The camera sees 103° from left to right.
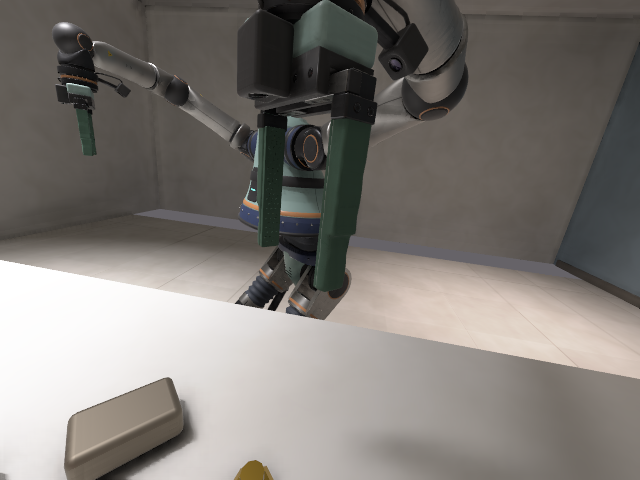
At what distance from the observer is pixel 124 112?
3704 mm

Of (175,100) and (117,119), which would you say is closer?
(175,100)

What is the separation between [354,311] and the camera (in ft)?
6.538

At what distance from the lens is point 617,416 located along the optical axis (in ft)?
1.155

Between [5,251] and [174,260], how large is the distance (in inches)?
58.22

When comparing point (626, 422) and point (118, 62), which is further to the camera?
point (118, 62)

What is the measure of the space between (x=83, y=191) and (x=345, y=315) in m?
3.738

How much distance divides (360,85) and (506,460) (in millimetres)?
400

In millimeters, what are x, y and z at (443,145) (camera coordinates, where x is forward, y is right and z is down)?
(3623, 1754, -1342)

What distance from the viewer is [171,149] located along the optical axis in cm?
430.1

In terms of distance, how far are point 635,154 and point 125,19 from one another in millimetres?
6607

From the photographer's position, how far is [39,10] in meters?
2.639

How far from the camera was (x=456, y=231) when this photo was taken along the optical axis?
390.5 cm

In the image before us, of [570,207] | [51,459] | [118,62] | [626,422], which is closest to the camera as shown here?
[51,459]

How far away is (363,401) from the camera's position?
33.4 centimetres

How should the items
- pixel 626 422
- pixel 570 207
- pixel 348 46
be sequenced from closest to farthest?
pixel 348 46 < pixel 626 422 < pixel 570 207

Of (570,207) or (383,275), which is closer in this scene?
(383,275)

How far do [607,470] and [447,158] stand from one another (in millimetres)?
3965

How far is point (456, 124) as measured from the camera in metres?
3.529

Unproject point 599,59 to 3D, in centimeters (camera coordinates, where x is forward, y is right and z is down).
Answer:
(310.3, 340.1, -219.6)

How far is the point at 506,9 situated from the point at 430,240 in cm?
295.7

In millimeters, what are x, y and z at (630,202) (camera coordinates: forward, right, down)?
(2846, 3464, -418)

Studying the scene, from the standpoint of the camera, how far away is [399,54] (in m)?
0.183
